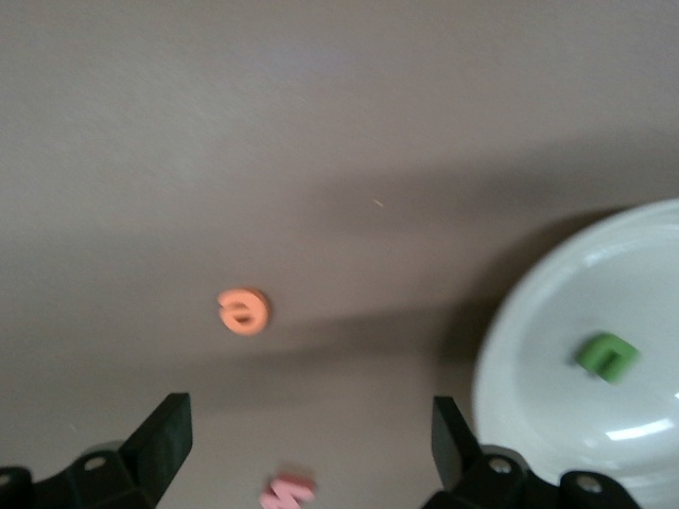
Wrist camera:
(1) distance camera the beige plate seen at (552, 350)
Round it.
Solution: Approx. 22 cm
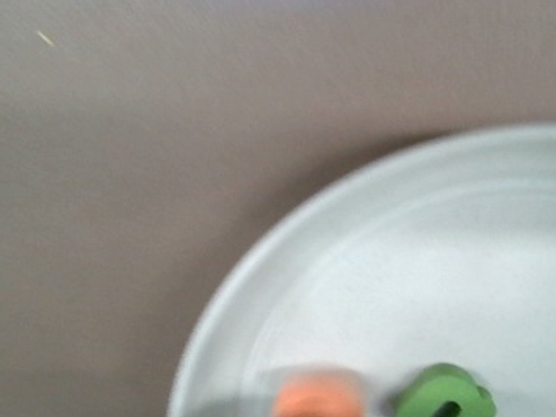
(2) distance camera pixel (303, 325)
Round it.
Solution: Approx. 17 cm
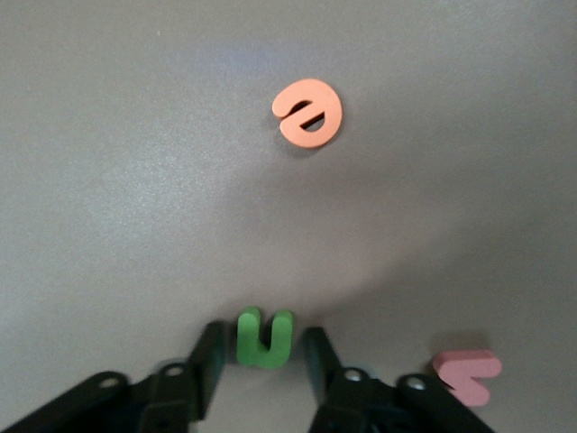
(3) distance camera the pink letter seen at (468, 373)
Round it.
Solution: Approx. 15 cm
